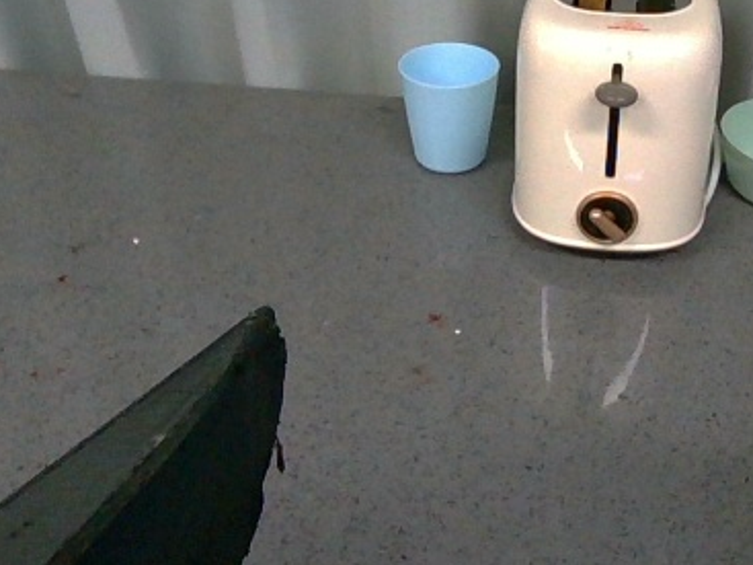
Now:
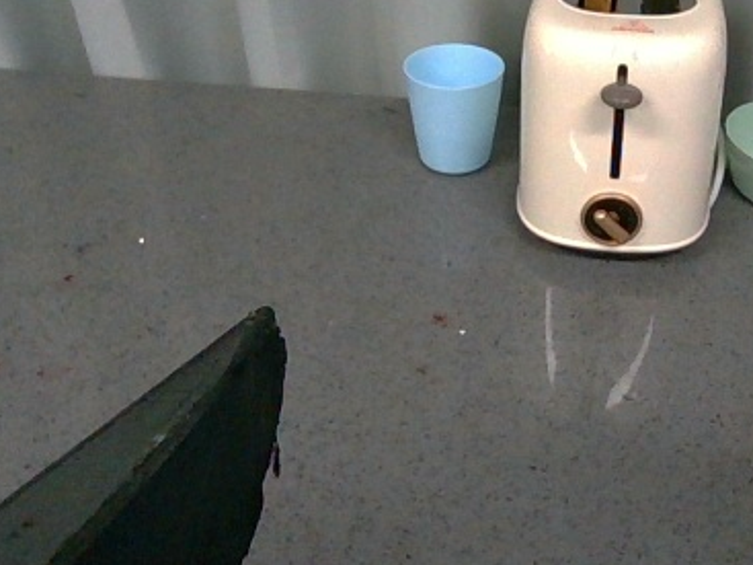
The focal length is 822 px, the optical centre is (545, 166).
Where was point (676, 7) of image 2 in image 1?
[671, 5]
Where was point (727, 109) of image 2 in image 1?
[722, 108]
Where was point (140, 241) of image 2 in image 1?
[134, 241]
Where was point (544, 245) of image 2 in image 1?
[540, 244]
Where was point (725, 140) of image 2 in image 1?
[720, 139]
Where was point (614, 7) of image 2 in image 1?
[609, 5]
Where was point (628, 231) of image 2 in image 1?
[624, 229]
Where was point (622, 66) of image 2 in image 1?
[617, 65]
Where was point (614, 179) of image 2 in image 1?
[609, 178]
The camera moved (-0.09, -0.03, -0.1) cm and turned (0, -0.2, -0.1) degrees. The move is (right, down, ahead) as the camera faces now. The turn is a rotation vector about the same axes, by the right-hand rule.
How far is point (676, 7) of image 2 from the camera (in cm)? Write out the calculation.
In image 1: (671, 5)
Lens distortion: small
With the camera's turn undone = (671, 5) rotated by (0, 0.2, 0.1) degrees = (674, 5)
Shift in x = 674 − 676 = -2 px, too small to triangulate
Depth ≈ 55.0 cm
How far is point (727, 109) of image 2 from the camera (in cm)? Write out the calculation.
In image 1: (722, 108)
Lens distortion: small
With the camera's turn undone = (722, 108) rotated by (0, 0.2, 0.1) degrees = (725, 108)
Shift in x = 725 − 727 = -2 px, too small to triangulate
Depth ≈ 76.4 cm
